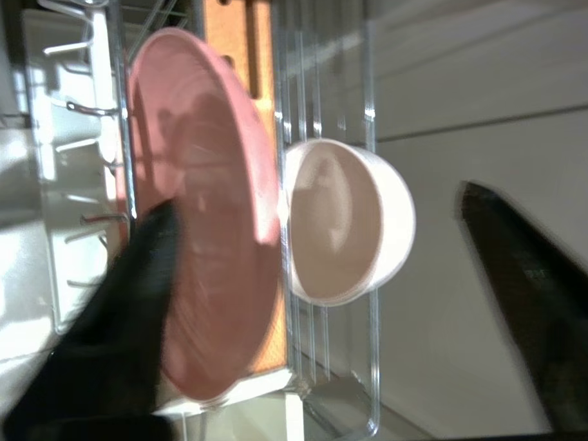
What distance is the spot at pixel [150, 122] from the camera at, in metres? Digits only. 0.281
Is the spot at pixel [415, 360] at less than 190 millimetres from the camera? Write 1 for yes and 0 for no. 0
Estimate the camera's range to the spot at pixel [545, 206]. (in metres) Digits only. 0.320
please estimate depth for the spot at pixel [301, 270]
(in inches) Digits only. 12.6
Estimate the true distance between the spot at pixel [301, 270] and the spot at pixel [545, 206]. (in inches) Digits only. 7.6
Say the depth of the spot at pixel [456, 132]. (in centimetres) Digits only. 38.5
